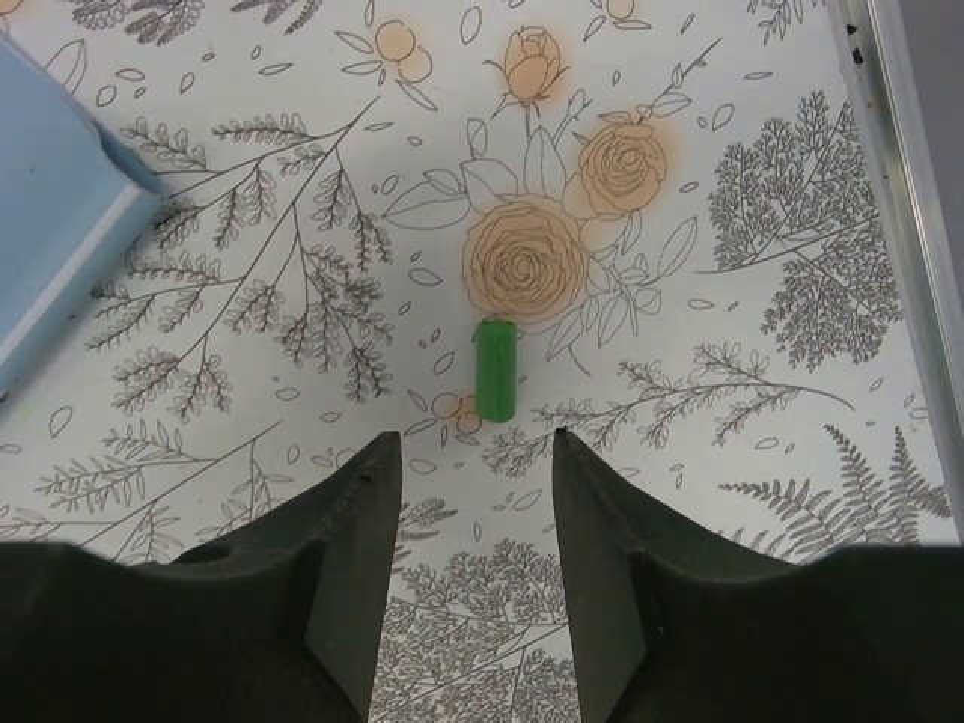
Tell me the distance from the camera to the green cap near (x=493, y=335). Tell me briefly.

About 0.182 m.

Exercise: find the lateral displacement from the fingertips to the green cap near (x=493, y=335). Answer in a sentence.

It comes to 0.004 m right.

